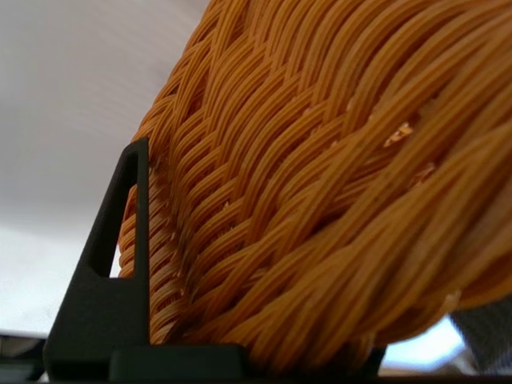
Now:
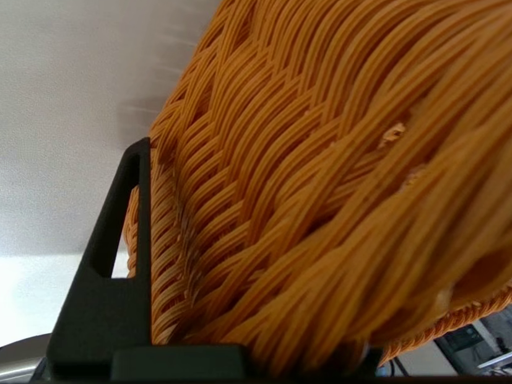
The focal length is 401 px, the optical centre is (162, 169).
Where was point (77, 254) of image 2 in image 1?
hidden
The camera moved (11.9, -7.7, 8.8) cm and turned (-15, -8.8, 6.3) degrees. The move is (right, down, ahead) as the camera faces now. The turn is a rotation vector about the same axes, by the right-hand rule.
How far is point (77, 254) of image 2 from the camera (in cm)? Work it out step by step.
Same point in image 1: hidden, so can't triangulate
Estimated depth ≈ 21.6 cm
